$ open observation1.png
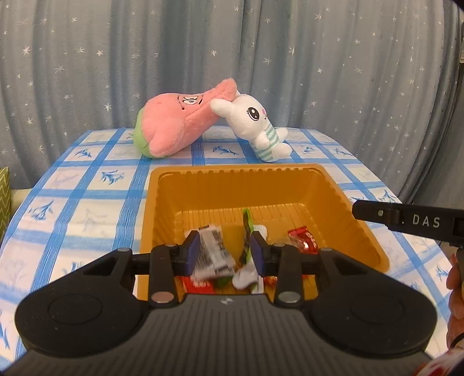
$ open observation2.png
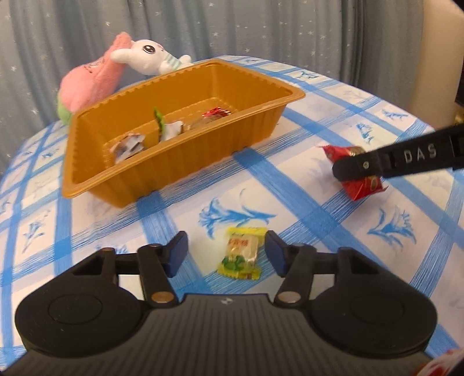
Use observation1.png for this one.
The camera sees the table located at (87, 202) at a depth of 313 mm.
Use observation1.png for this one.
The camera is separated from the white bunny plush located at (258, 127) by 407 mm.
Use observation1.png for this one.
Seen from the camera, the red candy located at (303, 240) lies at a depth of 273 mm.
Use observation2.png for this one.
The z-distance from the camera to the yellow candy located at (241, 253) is 147 mm.
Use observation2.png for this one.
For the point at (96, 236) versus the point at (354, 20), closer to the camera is the point at (96, 236).
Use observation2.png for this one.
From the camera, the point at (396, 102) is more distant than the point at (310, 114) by 573 mm.
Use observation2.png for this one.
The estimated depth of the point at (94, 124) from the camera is 282 mm.
